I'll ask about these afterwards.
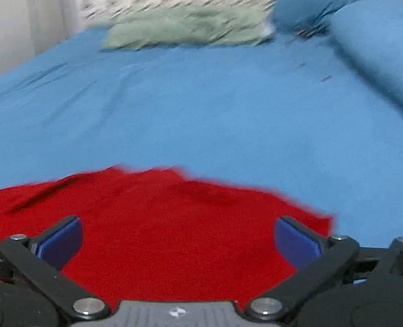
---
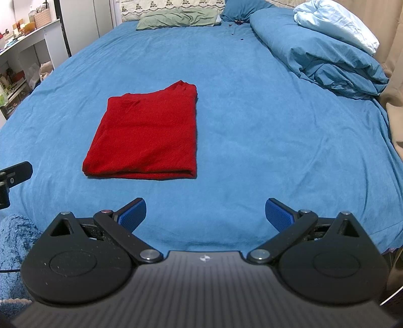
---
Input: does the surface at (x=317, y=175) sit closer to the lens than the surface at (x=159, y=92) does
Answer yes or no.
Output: Yes
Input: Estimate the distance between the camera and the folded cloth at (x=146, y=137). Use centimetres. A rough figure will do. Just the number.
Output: 39
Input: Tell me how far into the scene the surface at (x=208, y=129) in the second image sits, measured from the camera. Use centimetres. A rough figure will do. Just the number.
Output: 41
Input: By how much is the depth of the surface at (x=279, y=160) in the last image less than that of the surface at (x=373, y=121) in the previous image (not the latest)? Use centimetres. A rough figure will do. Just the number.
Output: 15
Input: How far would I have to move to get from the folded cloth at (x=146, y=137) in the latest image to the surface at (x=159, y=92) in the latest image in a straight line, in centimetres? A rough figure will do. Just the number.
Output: 18
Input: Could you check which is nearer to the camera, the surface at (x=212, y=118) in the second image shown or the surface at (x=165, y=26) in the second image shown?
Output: surface at (x=212, y=118) in the second image shown
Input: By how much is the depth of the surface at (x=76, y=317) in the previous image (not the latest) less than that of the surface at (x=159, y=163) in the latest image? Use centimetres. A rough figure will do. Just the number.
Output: 29
